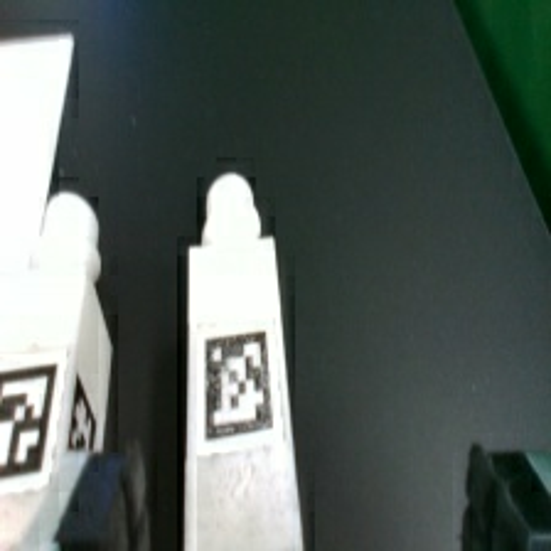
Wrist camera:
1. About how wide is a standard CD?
A standard CD is about 12 centimetres across.
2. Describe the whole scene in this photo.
White posts with knobbed ends and black-and-white square markers lie on a dark, plain surface. Part of a flat white item shows at the upper left, and a strip of green is visible in the upper right corner. Dark gripper parts poke in at the lower edges.
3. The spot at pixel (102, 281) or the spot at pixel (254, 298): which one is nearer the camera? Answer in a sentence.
For the spot at pixel (102, 281) versus the spot at pixel (254, 298), closer to the camera is the spot at pixel (254, 298).
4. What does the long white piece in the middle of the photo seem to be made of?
Hard plastic
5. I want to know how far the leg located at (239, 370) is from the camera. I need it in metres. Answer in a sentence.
The estimated depth of the leg located at (239, 370) from the camera is 0.116 meters.
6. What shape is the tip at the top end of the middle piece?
Rounded, like a knob
